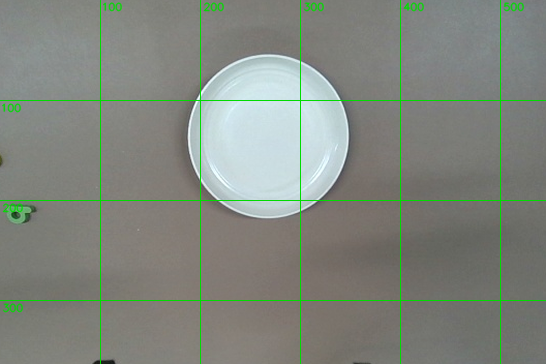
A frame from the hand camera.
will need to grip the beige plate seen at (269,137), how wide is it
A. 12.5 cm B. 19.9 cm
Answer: B
